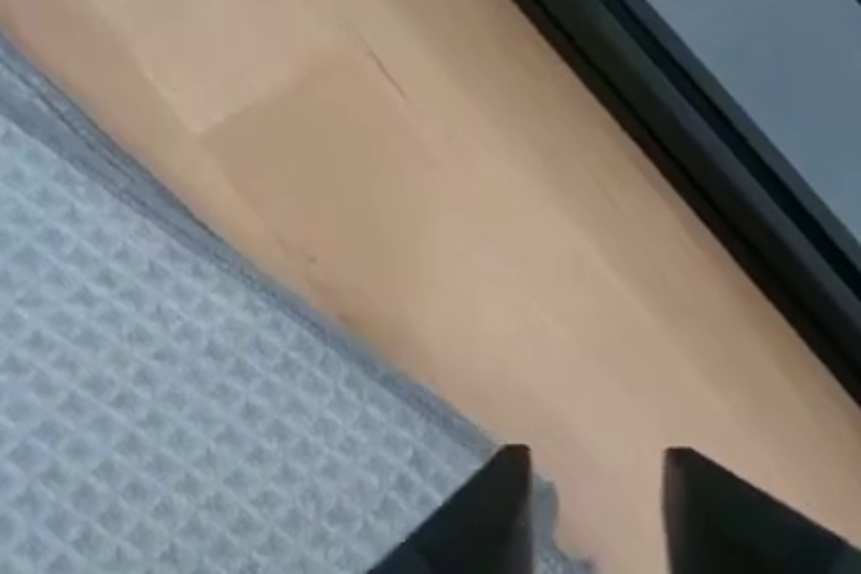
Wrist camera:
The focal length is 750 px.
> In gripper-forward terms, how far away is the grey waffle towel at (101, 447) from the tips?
54 millimeters
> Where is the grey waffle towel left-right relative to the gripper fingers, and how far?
104 millimeters to the left
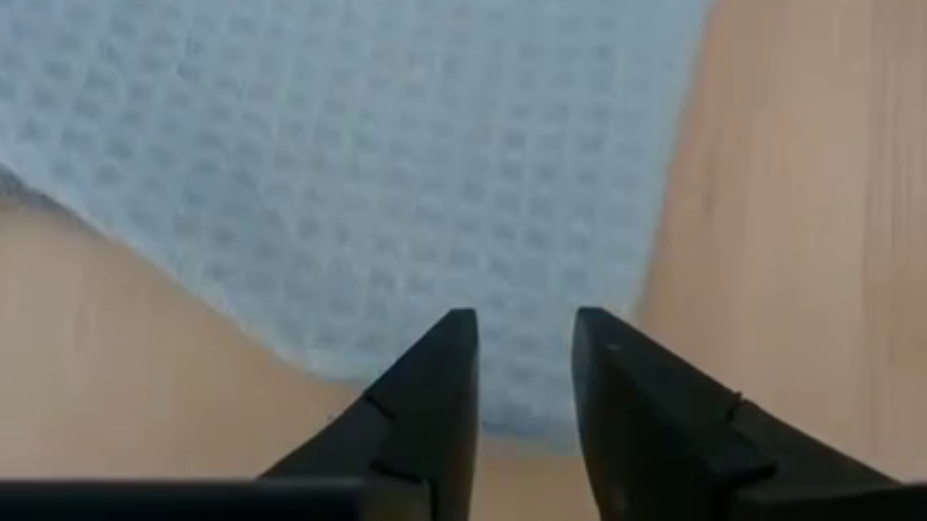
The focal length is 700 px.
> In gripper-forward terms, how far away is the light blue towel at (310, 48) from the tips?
66 millimeters
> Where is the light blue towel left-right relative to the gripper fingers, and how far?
43 millimeters to the left
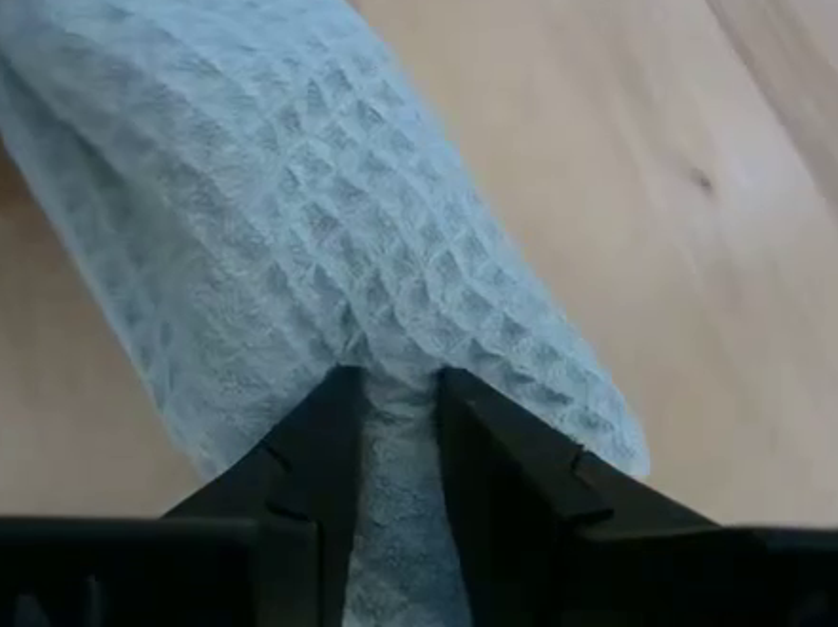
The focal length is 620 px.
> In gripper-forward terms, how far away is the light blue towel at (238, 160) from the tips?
6 millimeters
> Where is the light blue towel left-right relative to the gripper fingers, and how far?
27 millimeters to the left
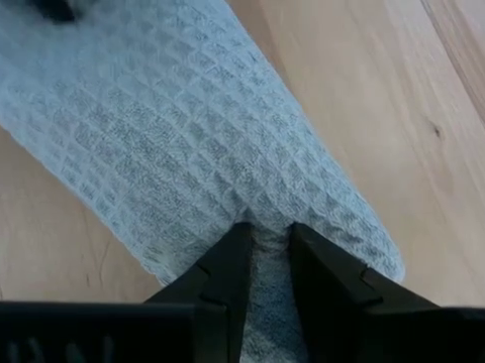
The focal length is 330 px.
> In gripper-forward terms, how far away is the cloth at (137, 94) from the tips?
7 millimeters
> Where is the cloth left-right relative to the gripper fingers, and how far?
42 millimeters to the left
